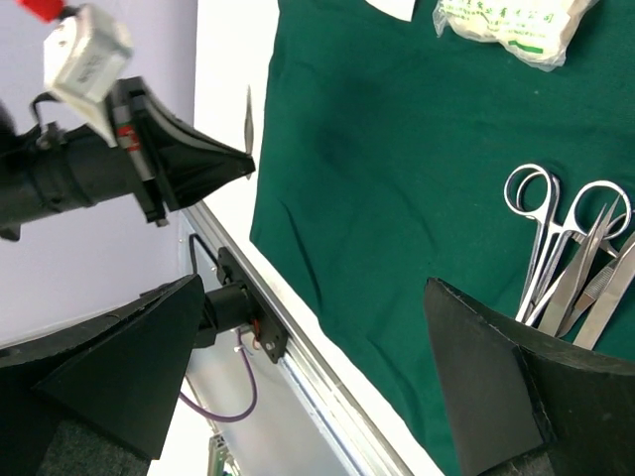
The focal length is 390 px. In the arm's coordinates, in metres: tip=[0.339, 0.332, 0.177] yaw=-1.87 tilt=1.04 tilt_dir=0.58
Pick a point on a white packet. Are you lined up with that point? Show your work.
White packet: pixel (534, 30)
Spot straight below the gripper: (522, 221)
Offset right in the image ≈ 0.003 m
Offset up in the image ≈ 0.105 m
Image right, in the arm's axes = (cos(yaw), sin(yaw)) = (cos(-1.87), sin(-1.87)) = (-0.295, -0.956)
Image up, in the arm's axes = (-sin(yaw), cos(yaw)) = (0.956, -0.295)
Move = offset right · image right + offset up · image up = 0.003 · (-0.295, -0.956) + 0.105 · (0.956, -0.295) = (0.099, -0.034) m
Goal = tip + move = (0.339, 0.332) + (0.099, -0.034) = (0.438, 0.298) m
Length of the move = √(0.099² + (-0.034)²) = 0.105 m
Lined up (within 0.02 m)? 0.105 ≥ 0.02, so no
